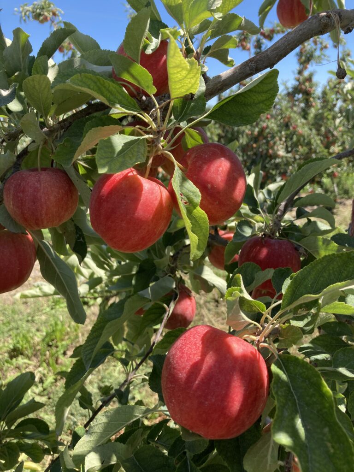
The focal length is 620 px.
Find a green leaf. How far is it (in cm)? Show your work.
Position in the image: (191, 213)
Edge pixels: (176, 166), (201, 255)
Size in the image = sqrt((201 - 176)^2 + (255 - 166)^2) = 92 px
Actual size: about 7.4 cm
Depth = focal length * actual size / size in the image = 620 * 7.4 / 92 = 49.9 cm
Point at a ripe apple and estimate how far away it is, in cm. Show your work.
Position in the image: (214, 383)
Edge pixels: (184, 332), (242, 432)
Size in the image = sqrt((242 - 184)^2 + (432 - 332)^2) = 116 px
Actual size: about 8.6 cm
Depth = focal length * actual size / size in the image = 620 * 8.6 / 116 = 46.0 cm
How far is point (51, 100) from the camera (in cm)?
56.0
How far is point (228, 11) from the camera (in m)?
0.574
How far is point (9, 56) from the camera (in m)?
0.615
